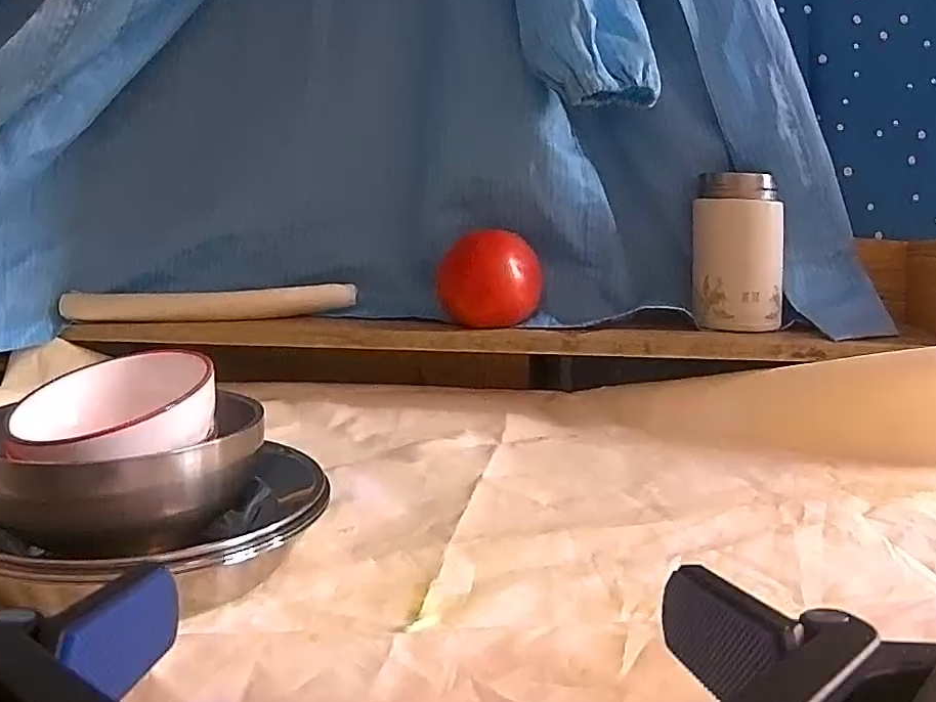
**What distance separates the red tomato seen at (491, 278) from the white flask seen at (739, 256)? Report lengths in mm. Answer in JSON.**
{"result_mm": 173}

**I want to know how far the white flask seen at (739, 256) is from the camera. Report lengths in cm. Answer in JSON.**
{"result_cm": 47.7}

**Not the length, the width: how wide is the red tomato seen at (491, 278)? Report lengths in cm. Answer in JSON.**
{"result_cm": 7.3}

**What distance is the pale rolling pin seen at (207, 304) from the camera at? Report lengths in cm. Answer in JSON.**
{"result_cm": 55.8}

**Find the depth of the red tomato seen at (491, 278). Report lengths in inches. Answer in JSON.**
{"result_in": 19.5}

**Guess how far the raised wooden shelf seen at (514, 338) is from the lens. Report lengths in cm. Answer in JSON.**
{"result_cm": 49.3}

